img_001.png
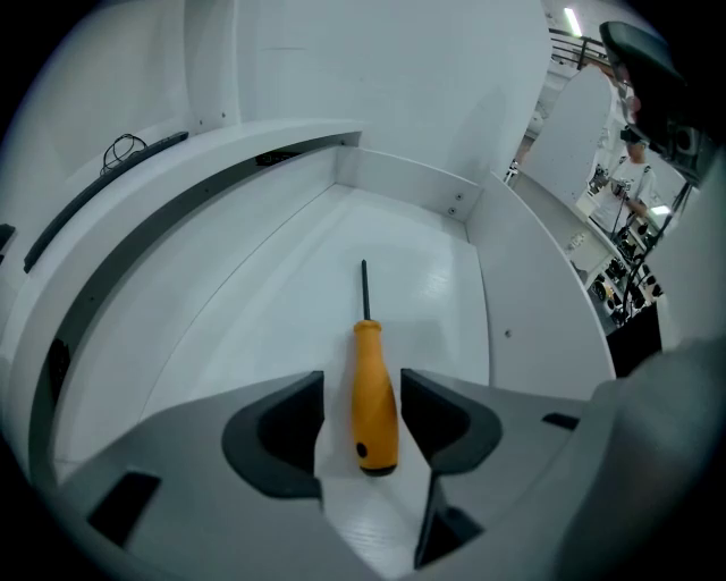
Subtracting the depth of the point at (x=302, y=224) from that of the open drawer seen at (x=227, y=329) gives -10.0 centimetres.
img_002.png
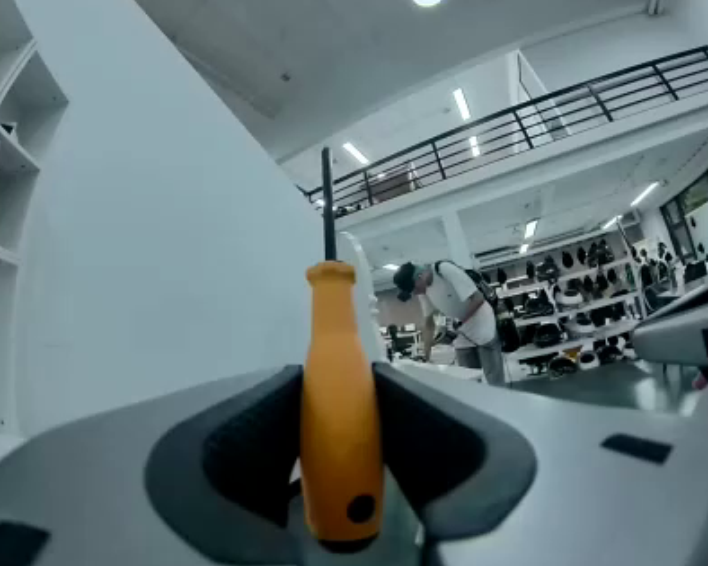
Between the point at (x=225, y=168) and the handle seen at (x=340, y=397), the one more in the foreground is the handle seen at (x=340, y=397).
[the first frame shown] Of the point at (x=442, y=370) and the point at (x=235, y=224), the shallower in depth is the point at (x=442, y=370).
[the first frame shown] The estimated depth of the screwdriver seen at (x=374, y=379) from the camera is 8.6 centimetres.
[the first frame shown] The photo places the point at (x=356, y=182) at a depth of 31.5 centimetres.
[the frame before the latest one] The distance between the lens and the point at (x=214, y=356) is 10.4 centimetres.
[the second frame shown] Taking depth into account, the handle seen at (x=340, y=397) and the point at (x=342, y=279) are 4.4 centimetres apart.
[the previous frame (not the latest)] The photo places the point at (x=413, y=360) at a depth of 12.4 centimetres.
